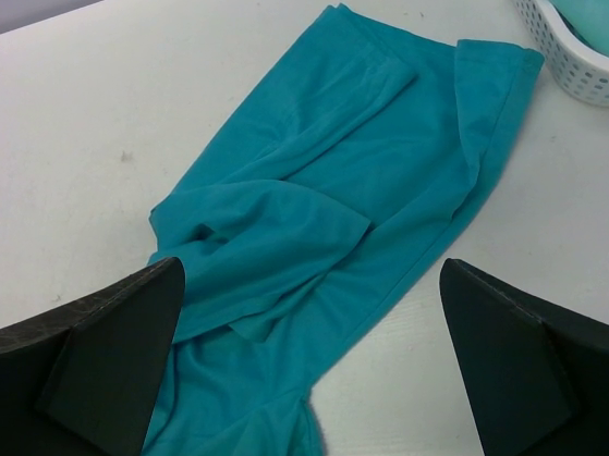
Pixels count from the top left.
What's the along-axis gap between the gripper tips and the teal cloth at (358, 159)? About 223 mm.
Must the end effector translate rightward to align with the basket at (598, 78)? Yes.
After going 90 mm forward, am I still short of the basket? Yes.
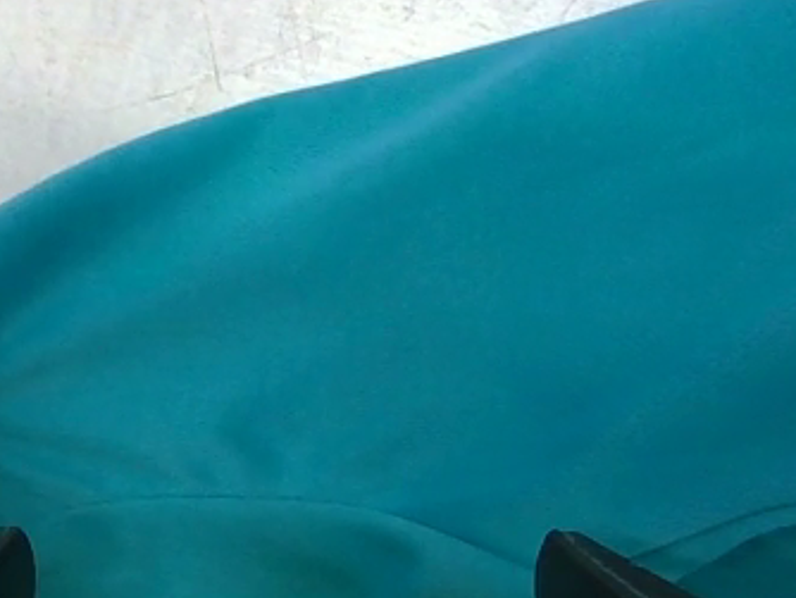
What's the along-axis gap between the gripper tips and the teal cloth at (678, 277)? About 57 mm.
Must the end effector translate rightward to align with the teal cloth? Yes.
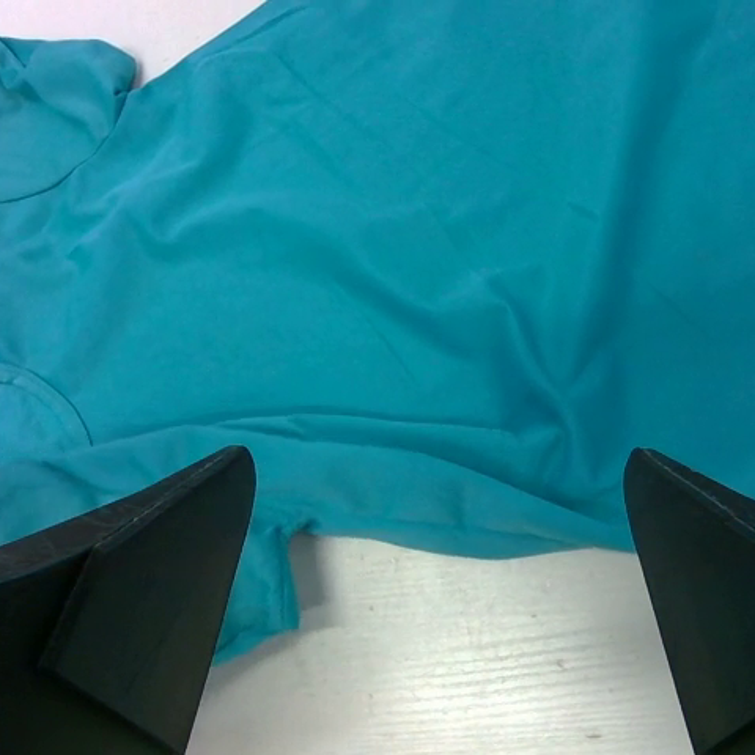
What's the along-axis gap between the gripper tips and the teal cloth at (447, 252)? About 187 mm.
